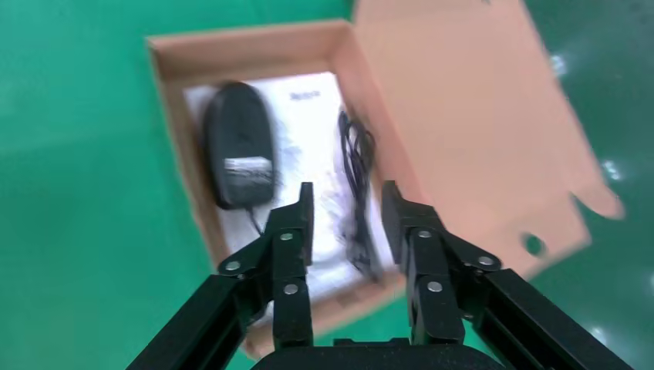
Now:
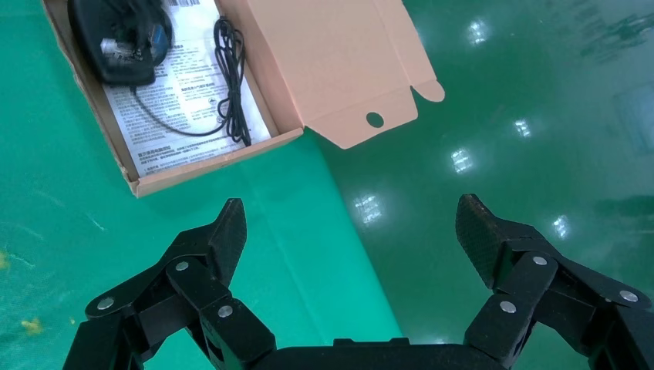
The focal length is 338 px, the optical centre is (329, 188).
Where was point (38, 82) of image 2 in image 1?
[155, 210]
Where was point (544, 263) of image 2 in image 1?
on the gripper
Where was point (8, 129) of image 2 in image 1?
[121, 270]
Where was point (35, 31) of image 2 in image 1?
[158, 149]
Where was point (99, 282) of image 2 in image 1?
out of view
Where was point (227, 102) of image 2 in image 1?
[350, 220]
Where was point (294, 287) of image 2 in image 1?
out of view
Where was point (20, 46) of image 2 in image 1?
[142, 169]
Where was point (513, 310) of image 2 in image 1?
on the gripper
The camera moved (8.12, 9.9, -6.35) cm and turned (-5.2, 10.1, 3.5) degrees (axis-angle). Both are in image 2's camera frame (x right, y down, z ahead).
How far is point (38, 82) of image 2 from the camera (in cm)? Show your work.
Match in image 1: (155, 210)
Lens distortion: small
Corrected for the turn = (155, 210) rotated by (5.2, -10.1, -3.5) degrees = (73, 194)
Shift in y = 194 − 82 = 112 px
Pixels from centre = 194 − 188 = 6 px
Depth = (focal length × move down − pixels from centre × move ahead) / shift = (338 × 9.9 − 6 × (-6.35)) / 112 = (3346.2 − (-38.1)) / 112 = 3384.3 / 112 = 30.2 cm
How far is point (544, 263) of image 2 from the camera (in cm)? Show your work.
Match in image 1: it moves with the camera, so can't triangulate
Depth ≈ 9.7 cm
